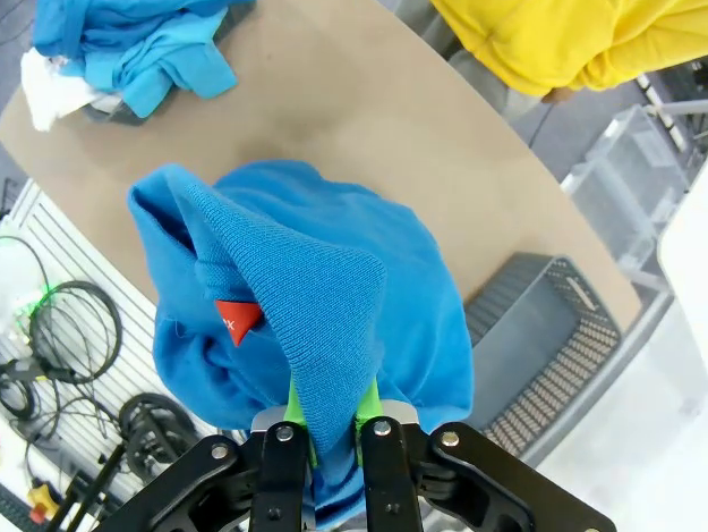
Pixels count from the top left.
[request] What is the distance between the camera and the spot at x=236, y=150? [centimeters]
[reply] 58.7 centimeters
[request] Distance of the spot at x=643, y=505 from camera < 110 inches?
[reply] yes
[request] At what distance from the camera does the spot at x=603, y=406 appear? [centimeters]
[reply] 165.7 centimeters
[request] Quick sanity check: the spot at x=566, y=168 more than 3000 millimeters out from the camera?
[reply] no
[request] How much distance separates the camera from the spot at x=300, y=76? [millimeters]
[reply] 578 millimeters
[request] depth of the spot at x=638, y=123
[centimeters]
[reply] 145.6 centimeters
